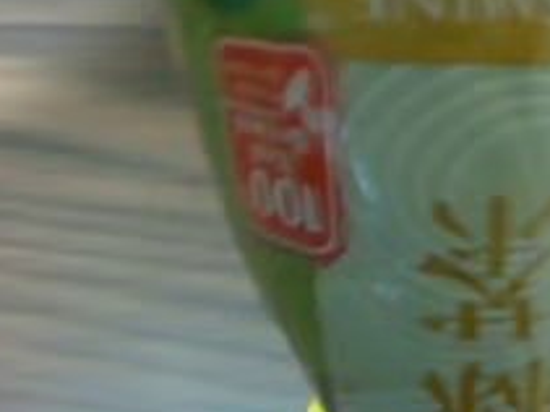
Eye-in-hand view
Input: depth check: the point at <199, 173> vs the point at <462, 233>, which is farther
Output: the point at <199, 173>
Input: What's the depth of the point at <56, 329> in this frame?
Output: 0.16m
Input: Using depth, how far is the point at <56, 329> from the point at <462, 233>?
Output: 0.12m
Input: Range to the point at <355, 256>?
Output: 0.06m
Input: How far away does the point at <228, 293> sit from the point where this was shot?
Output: 0.16m
